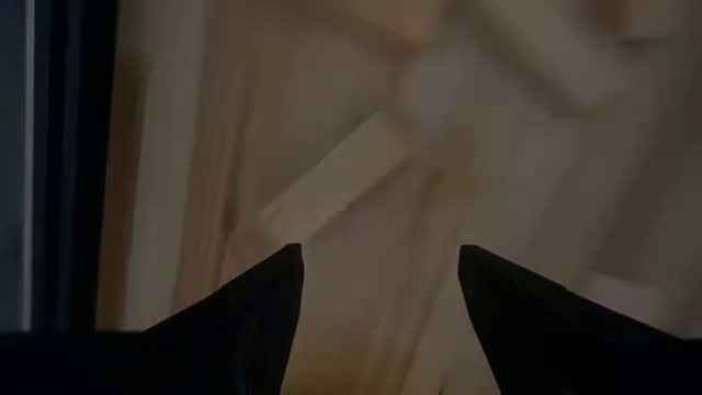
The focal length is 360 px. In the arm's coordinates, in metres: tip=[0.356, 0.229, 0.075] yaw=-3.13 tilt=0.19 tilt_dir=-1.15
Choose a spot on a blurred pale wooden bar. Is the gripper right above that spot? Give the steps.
Blurred pale wooden bar: at (330, 181)
Going straight down, the gripper lands at: (385, 215)
Error right in the picture ≈ -0.024 m
Error up in the picture ≈ 0.019 m
Picture right, in the arm's axes = (cos(yaw), sin(yaw)) = (cos(-3.13), sin(-3.13)) = (-1.000, -0.012)
Picture up, in the arm's axes = (-sin(yaw), cos(yaw)) = (0.012, -1.000)
Move = error right × picture right + error up × picture up = -0.024 × (-1.000, -0.012) + 0.019 × (0.012, -1.000) = (0.024, -0.019) m
Goal = tip + move = (0.356, 0.229) + (0.024, -0.019) = (0.380, 0.210) m
Distance to move = √(0.024² + (-0.019)²) = 0.031 m
Lined up (within 0.02 m)? 0.031 ≥ 0.02, so no
